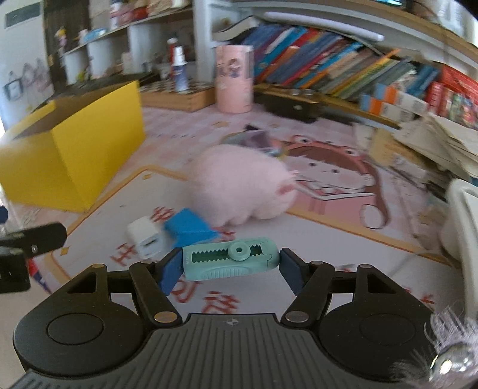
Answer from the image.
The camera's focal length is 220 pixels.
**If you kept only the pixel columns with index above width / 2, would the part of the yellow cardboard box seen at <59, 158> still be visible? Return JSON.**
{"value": "no"}

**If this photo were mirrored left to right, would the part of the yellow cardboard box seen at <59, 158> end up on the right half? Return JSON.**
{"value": "yes"}

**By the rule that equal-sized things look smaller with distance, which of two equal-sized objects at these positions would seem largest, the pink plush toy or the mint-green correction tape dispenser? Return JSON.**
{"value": "the mint-green correction tape dispenser"}

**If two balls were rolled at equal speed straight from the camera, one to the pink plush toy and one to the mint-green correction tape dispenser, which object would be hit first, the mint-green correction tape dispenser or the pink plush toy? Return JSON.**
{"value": "the mint-green correction tape dispenser"}

